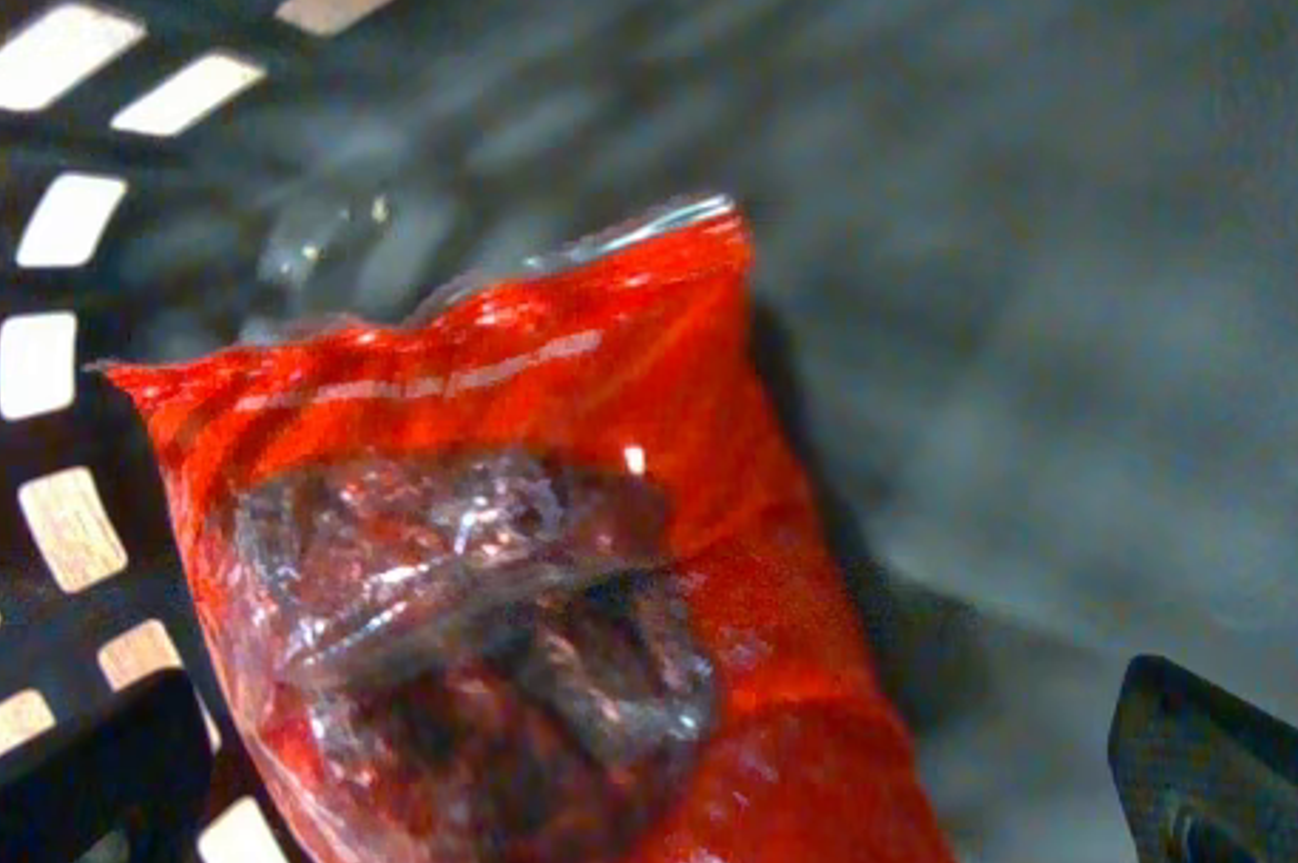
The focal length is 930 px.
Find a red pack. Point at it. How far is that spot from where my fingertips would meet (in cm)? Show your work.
Where the fingertips would meet: pixel (658, 713), depth ≈ 9.5 cm
Red pack: pixel (560, 708), depth ≈ 13.4 cm
Ahead = object depth - fingertip depth = 13.4 - 9.5 = 3.9 cm
Right of the fingertips ≈ -1.4 cm
Down from the fingertips ≈ 1.3 cm
Distance = sqrt(ahead^2 + right^2 + down^2) = sqrt(3.9^2 + (-1.4)^2 + 1.3^2) = 4.3 cm
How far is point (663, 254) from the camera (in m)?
0.118
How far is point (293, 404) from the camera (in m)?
0.135
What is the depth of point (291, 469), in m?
0.132
